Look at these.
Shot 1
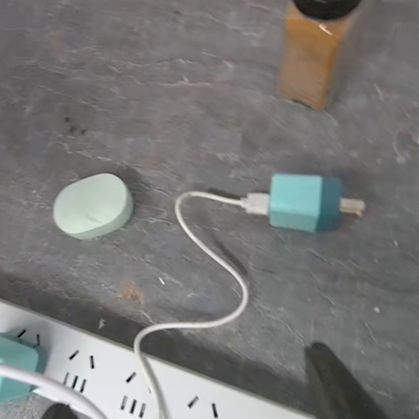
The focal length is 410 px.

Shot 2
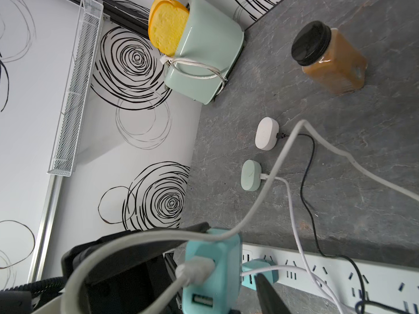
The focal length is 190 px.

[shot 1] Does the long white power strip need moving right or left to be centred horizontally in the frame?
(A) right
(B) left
A
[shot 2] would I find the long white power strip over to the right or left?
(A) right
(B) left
A
